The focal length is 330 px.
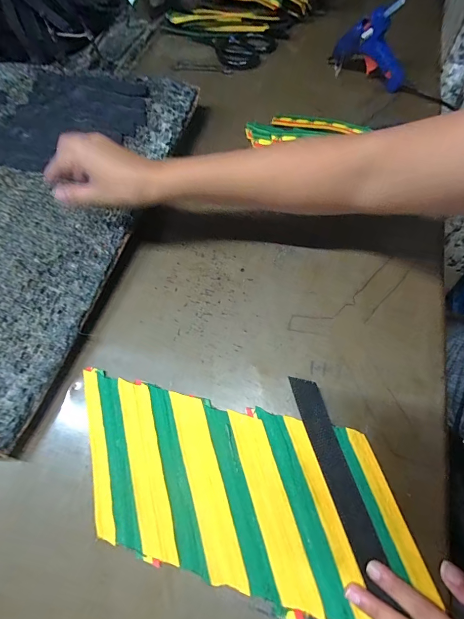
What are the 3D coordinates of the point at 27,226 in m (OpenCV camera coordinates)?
(-0.257, -0.104, 0.461)

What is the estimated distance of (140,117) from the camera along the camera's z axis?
0.525m

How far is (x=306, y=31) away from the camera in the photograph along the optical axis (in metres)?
0.667

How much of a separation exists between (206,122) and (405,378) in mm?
559

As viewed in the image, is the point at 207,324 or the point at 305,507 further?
the point at 207,324

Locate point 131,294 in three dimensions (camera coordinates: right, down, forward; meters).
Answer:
(-0.120, -0.016, 0.430)

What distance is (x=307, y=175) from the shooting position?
0.307 metres

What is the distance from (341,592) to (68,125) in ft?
2.197

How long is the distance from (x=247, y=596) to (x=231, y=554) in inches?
1.27

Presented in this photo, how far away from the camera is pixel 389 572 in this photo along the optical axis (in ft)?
0.791

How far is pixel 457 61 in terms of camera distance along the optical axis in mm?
503

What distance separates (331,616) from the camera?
0.241m

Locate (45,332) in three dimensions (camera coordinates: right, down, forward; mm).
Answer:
(-202, 27, 391)

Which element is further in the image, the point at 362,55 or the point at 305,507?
the point at 362,55

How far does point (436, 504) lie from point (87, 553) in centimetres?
31.2

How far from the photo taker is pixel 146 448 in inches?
13.14

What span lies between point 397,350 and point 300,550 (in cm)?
21.1

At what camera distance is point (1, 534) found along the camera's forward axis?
1.071 feet

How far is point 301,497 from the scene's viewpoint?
0.934ft

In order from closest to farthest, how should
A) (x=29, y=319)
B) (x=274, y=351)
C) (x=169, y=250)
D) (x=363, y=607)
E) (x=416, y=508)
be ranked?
(x=363, y=607)
(x=416, y=508)
(x=274, y=351)
(x=29, y=319)
(x=169, y=250)

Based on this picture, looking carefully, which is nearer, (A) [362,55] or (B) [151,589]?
(B) [151,589]

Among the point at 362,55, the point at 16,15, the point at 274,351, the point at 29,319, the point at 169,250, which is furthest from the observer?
the point at 16,15

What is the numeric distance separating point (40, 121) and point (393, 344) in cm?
60.3
